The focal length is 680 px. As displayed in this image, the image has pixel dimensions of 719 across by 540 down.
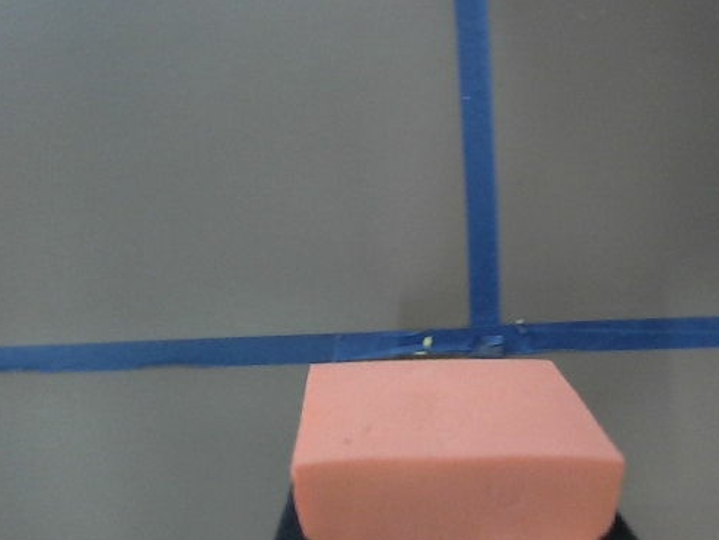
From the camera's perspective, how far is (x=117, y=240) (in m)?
0.237

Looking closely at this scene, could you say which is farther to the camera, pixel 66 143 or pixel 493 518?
pixel 66 143

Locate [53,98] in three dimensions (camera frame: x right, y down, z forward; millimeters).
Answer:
(-105, -59, 238)

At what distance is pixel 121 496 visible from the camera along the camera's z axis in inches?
9.46

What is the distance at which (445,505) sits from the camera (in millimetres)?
127

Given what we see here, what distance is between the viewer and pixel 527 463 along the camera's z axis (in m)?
0.126

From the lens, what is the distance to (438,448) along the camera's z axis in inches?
5.06

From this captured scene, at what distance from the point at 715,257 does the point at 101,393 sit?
20.9 cm

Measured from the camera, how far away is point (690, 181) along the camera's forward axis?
20.7 centimetres

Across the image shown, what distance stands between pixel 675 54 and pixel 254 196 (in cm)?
14.2

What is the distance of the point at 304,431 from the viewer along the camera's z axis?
13.6cm

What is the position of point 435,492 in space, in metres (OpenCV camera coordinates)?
(0.014, 0.042, 0.126)

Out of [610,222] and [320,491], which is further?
[610,222]

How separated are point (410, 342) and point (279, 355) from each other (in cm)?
4.5

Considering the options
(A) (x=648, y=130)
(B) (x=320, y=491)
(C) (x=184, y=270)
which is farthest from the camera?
(C) (x=184, y=270)

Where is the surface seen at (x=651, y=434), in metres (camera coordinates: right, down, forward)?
(0.093, 0.052, 0.212)

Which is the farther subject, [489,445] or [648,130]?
[648,130]

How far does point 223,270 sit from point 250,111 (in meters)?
0.054

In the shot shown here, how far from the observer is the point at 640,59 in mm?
208

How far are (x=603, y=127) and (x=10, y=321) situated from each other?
212mm

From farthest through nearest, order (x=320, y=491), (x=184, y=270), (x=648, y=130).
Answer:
(x=184, y=270) > (x=648, y=130) > (x=320, y=491)

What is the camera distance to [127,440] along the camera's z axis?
23.9cm

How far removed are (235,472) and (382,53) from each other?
0.149m
